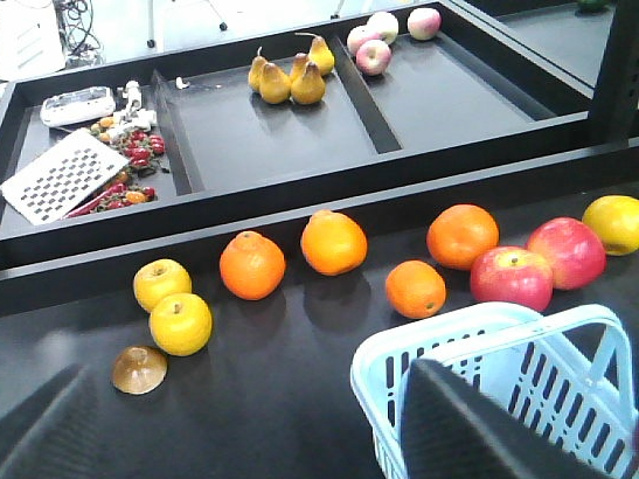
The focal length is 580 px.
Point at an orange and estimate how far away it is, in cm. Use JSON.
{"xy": [464, 233], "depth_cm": 77.0}
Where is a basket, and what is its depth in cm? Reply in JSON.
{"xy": [590, 403], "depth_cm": 49.3}
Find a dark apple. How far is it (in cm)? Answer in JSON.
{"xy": [507, 273], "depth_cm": 69.2}
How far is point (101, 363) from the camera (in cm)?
77.0
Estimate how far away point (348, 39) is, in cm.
141.4
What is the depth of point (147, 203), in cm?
93.7
